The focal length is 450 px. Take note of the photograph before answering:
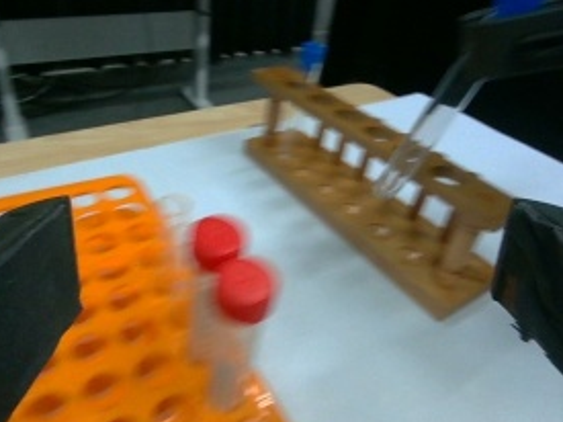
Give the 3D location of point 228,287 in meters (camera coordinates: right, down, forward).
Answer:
(-0.017, 0.024, 0.138)

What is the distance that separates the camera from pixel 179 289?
9.01 inches

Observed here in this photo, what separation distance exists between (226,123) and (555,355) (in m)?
0.483

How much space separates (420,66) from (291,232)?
105.1cm

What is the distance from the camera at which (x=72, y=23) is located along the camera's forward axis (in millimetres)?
1490

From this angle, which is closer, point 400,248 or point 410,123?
point 400,248

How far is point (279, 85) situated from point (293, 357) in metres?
0.221

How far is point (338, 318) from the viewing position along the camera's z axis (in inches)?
11.53

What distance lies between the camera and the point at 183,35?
176.8 cm

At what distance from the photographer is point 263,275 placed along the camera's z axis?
0.144 m

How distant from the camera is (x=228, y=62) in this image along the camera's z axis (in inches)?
96.09

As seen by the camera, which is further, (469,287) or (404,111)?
(404,111)

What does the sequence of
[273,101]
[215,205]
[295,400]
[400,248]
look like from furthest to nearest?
1. [273,101]
2. [215,205]
3. [400,248]
4. [295,400]

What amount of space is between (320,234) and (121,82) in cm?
193.5

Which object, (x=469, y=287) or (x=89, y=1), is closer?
(x=469, y=287)

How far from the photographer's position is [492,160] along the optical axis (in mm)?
500

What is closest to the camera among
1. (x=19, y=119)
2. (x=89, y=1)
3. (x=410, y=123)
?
(x=410, y=123)

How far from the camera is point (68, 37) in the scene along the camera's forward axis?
1.514 meters

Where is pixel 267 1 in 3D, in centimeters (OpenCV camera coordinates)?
(-8.1, -115.4, 241.1)

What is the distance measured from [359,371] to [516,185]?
300mm

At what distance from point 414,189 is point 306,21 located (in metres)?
2.495

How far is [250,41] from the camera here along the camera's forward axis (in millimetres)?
2491

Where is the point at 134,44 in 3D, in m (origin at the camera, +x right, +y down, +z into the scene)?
(-0.574, -0.649, 1.668)
